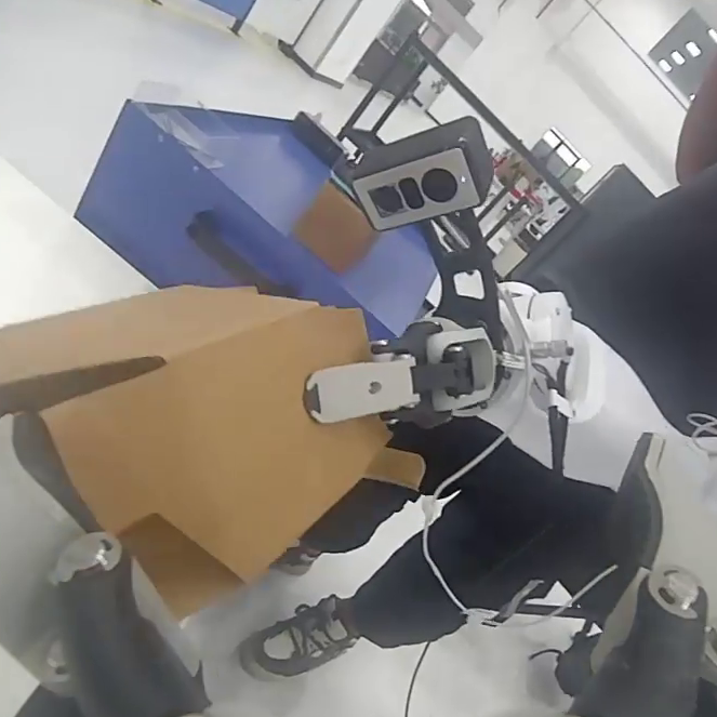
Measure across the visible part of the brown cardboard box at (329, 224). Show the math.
True size ≈ 8.9 cm
Edge pixels: (309, 206), (364, 255)
Size in the image = √((364 - 309)² + (255 - 206)²) = 74 px
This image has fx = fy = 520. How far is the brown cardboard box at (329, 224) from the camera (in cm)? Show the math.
Distance from the camera = focal length × true size / size in the image = 520 × 8.9 / 74 = 62.5 cm
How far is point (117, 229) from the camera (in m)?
0.60
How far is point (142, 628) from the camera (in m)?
0.07
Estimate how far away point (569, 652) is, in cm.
173.2
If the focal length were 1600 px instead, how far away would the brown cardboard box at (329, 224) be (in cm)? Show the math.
Distance from the camera = focal length × true size / size in the image = 1600 × 8.9 / 74 = 192.4 cm
